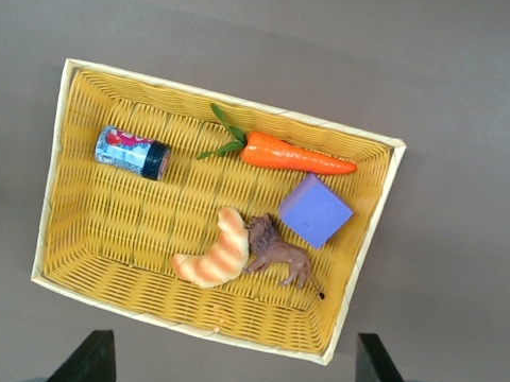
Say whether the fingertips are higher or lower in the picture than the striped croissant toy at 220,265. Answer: lower
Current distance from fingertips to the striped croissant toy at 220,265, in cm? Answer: 35.6 centimeters
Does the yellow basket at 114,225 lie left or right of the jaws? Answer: left
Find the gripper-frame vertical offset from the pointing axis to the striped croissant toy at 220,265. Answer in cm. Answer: down: 7.2 centimeters
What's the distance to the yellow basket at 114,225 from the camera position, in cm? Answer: 54.9 centimeters
